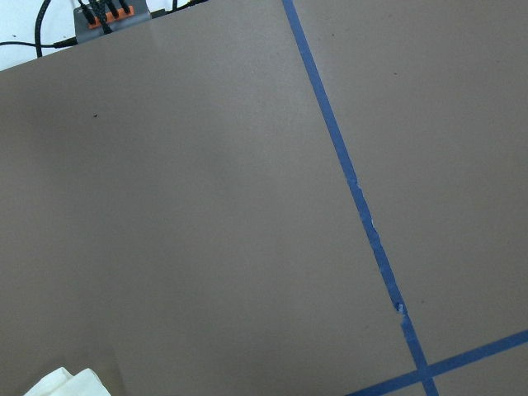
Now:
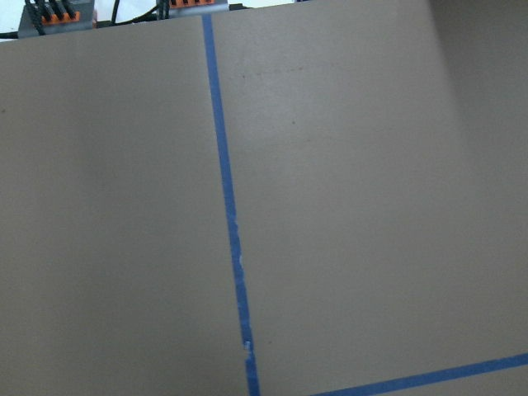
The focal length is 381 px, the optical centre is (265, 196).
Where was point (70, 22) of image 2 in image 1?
[126, 17]
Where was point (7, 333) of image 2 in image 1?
[153, 339]
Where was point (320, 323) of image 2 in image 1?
[469, 273]
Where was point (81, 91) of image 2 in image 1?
[169, 81]
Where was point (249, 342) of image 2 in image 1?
[402, 305]
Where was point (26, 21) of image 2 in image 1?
[81, 25]
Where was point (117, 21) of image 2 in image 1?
[178, 5]
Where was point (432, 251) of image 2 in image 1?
out of view
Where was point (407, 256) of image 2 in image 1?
out of view
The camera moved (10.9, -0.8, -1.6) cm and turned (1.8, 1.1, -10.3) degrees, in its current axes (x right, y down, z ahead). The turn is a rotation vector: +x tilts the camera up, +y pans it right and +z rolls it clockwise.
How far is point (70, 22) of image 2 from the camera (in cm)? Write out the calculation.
Same point in image 1: (126, 17)
Lens distortion: small
Without the rotation = (126, 17) rotated by (-1.8, -1.1, 10.3) degrees = (153, 8)
Shift in x = 153 - 70 = 83 px
Pixels from centre = 153 - 265 = -112 px
Depth = (focal length * move right - pixels from centre * move ahead) / shift = (381 * 10.9 - (-112) * (-1.6)) / 83 = (4152.9 - 179.2) / 83 = 3973.7 / 83 = 47.9 cm
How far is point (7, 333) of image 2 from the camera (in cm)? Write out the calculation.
Same point in image 1: (153, 339)
Lens distortion: small
Without the rotation = (153, 339) rotated by (-1.8, -1.1, 10.3) degrees = (118, 330)
Shift in x = 118 - 7 = 111 px
Pixels from centre = 118 - 265 = -147 px
Depth = (focal length * move right - pixels from centre * move ahead) / shift = (381 * 10.9 - (-147) * (-1.6)) / 111 = (4152.9 - 235.2) / 111 = 3917.7 / 111 = 35.3 cm
